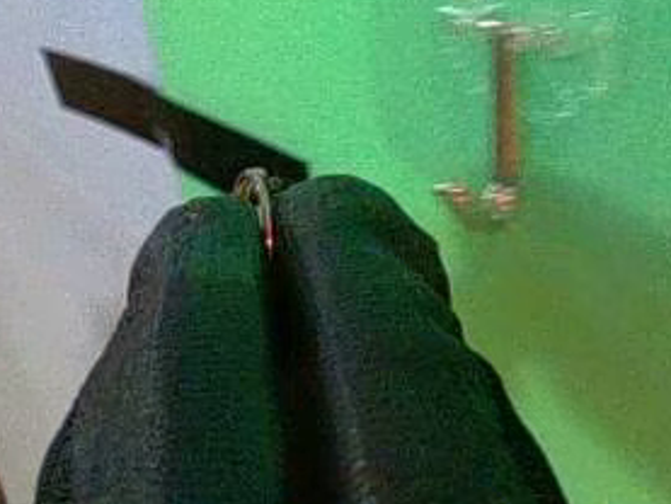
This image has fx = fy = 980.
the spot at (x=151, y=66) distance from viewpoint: 193 mm
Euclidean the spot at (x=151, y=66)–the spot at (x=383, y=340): 136 mm
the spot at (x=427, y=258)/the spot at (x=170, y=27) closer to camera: the spot at (x=427, y=258)
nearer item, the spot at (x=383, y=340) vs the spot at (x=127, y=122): the spot at (x=383, y=340)
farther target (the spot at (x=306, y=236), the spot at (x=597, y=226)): the spot at (x=597, y=226)
